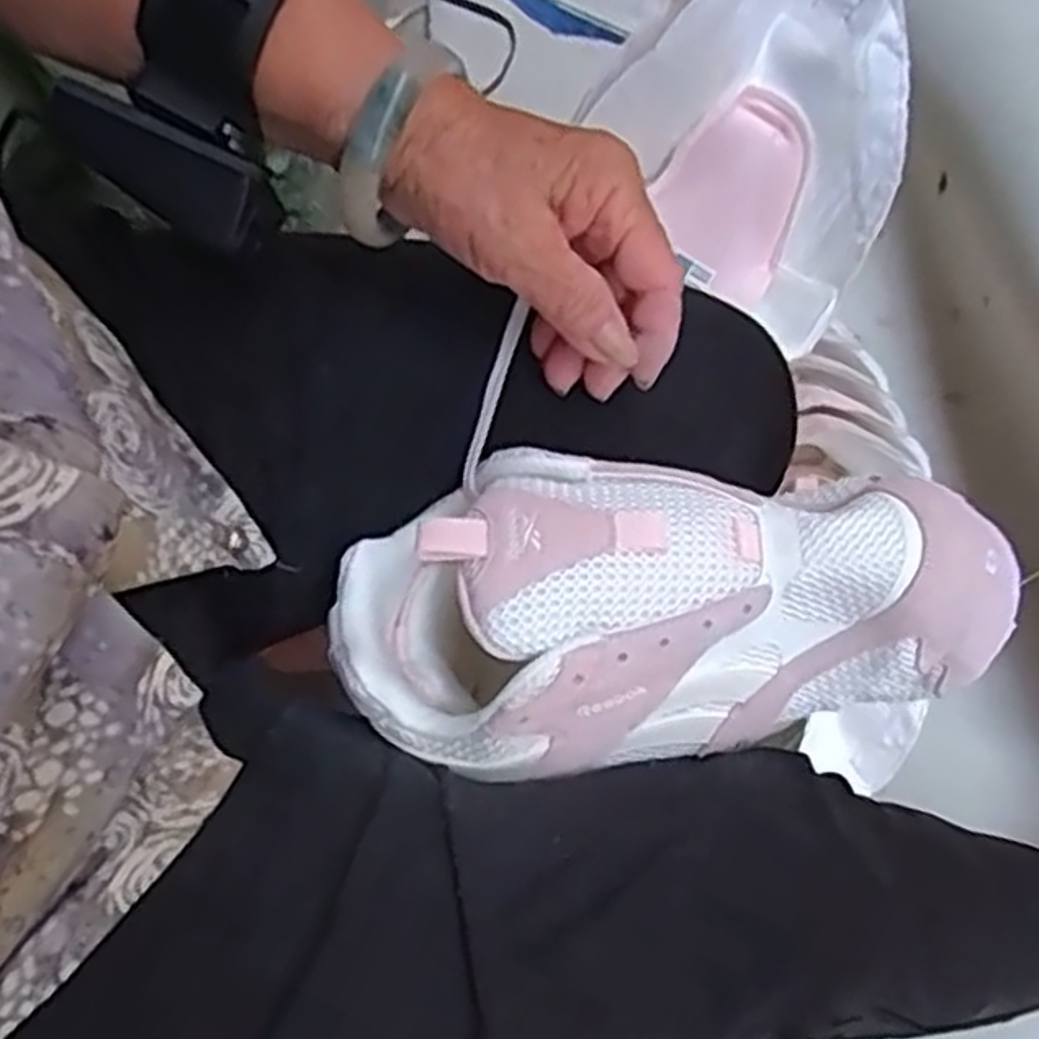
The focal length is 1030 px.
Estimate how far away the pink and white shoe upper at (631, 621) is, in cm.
38.3
